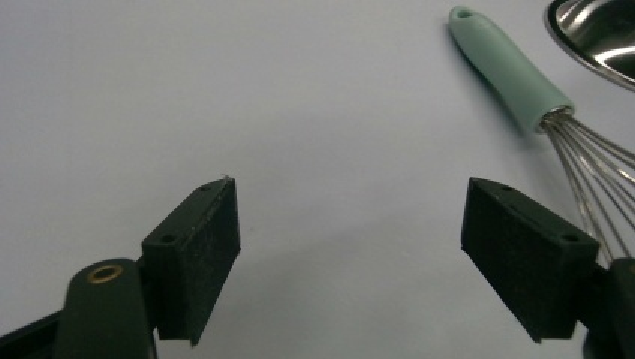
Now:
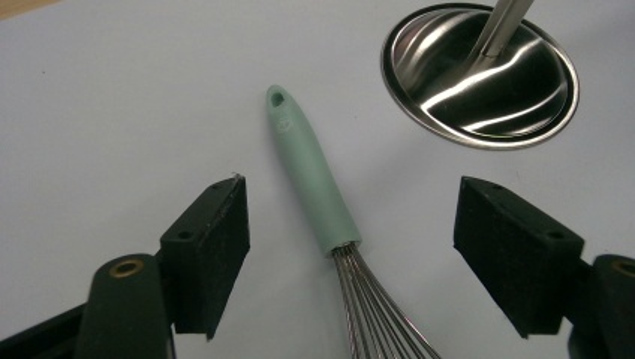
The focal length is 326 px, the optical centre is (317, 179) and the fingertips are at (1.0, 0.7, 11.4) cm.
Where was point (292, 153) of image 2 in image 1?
[489, 46]
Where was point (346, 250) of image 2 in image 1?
[554, 118]
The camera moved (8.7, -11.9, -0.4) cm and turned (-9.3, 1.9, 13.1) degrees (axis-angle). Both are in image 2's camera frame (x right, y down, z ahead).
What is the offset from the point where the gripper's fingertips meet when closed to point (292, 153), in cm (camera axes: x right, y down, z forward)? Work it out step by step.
In image 1: (489, 46)
Lens distortion: small
With the camera's turn undone = (489, 46) rotated by (9.3, -1.9, -13.1) degrees = (448, -56)
Disparity in y = -56 - 153 = -209 px
Pixels from centre = -56 - 179 = -235 px
Depth = (focal length × move down - pixels from centre × move ahead) / disparity = (326 × (-11.9) - (-235) × (-0.4)) / (-209) = (-3879.4 - 94) / (-209) = -3973.4 / (-209) = 19.0 cm
Right of the camera = (x - centre x) × depth / focal length = (292 - 317) × 19.0 / 326 = -1.5 cm
Down from the camera = (y - centre y) × depth / focal length = (153 - 179) × 19.0 / 326 = -1.5 cm
Offset = (right, down, depth) - fingertips = (-1.5, -1.5, 19.0) - (1.0, 0.7, 11.4) = (-2.5, -2.2, 7.6) cm
Would the fingertips close on that exact spot? no
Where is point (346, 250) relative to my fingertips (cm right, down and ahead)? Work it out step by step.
In image 1: (554, 118)
Lens distortion: small
With the camera's turn undone = (554, 118) rotated by (9.3, -1.9, -13.1) degrees = (524, 10)
Disparity in y = 10 - 250 = -240 px
Pixels from centre = 10 - 179 = -169 px
Depth = (focal length × move down - pixels from centre × move ahead) / disparity = (326 × (-11.9) - (-169) × (-0.4)) / (-240) = (-3879.4 - 67.6) / (-240) = -3947 / (-240) = 16.4 cm
Right of the camera = (x - centre x) × depth / focal length = (346 - 317) × 16.4 / 326 = 1.5 cm
Down from the camera = (y - centre y) × depth / focal length = (250 - 179) × 16.4 / 326 = 3.6 cm
Offset = (right, down, depth) - fingertips = (1.5, 3.6, 16.4) - (1.0, 0.7, 11.4) = (0.5, 2.9, 5.0) cm
Would the fingertips close on that exact spot? no
